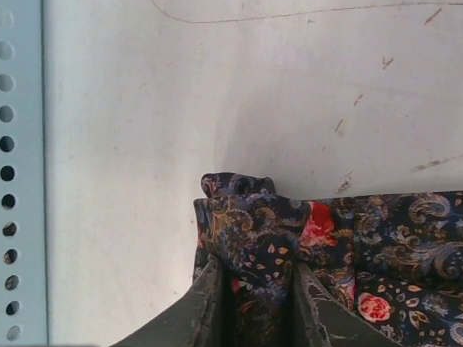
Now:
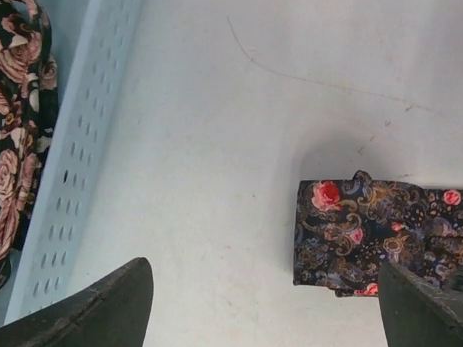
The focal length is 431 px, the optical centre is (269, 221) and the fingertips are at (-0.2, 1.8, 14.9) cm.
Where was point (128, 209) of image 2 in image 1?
[77, 244]
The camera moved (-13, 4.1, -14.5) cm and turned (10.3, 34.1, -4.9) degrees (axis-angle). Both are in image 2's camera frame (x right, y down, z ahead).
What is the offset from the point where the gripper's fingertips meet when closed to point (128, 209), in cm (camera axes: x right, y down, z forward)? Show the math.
In image 1: (77, 244)
Lens distortion: small
With the camera's turn undone = (77, 244) rotated by (-10.3, -34.1, 4.9) degrees = (-452, 327)
Shift in x = -452 - 128 = -580 px
Pixels from centre = -452 - 269 = -721 px
Depth = (focal length * move right - pixels from centre * move ahead) / shift = (431 * (-13) - (-721) * (-14.5)) / (-580) = (-5603 - 10454.5) / (-580) = -16057.5 / (-580) = 27.7 cm
Right of the camera = (x - centre x) * depth / focal length = (128 - 269) * 27.7 / 431 = -9.1 cm
Down from the camera = (y - centre y) * depth / focal length = (209 - 221) * 27.7 / 431 = -0.8 cm
Offset = (right, down, depth) - fingertips = (-9.1, -0.8, 27.7) - (-0.2, 1.8, 14.9) = (-8.9, -2.6, 12.8) cm
Between the fingers? no
